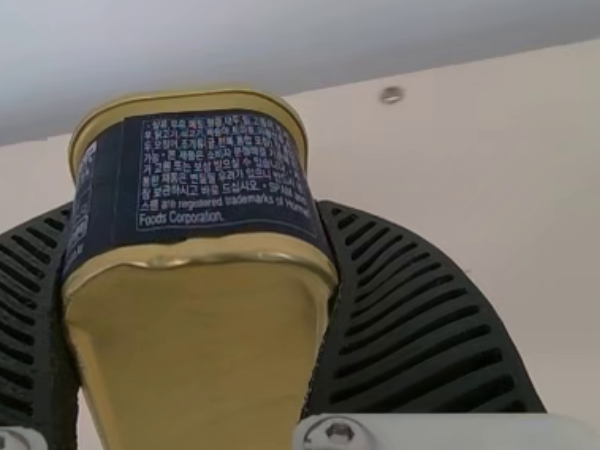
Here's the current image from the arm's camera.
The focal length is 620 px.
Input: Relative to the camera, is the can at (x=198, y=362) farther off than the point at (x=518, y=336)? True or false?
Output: false
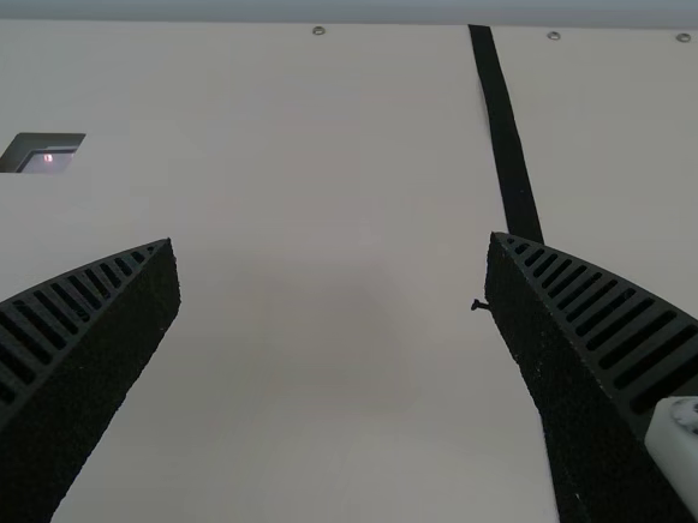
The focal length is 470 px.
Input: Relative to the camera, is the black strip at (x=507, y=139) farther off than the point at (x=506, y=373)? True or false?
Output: true
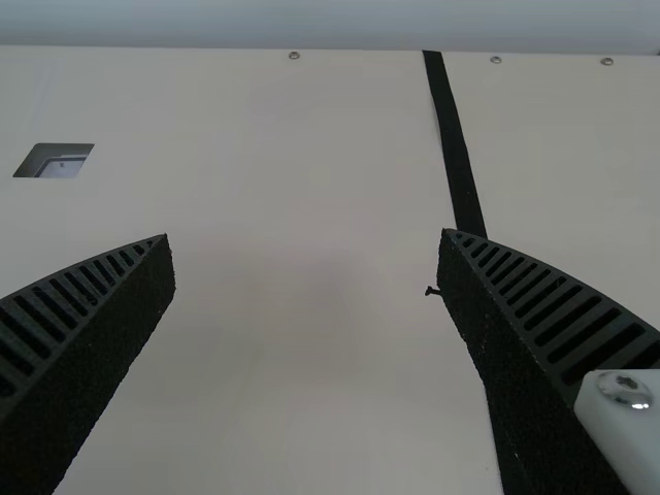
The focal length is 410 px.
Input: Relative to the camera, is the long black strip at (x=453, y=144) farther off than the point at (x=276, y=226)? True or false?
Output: true
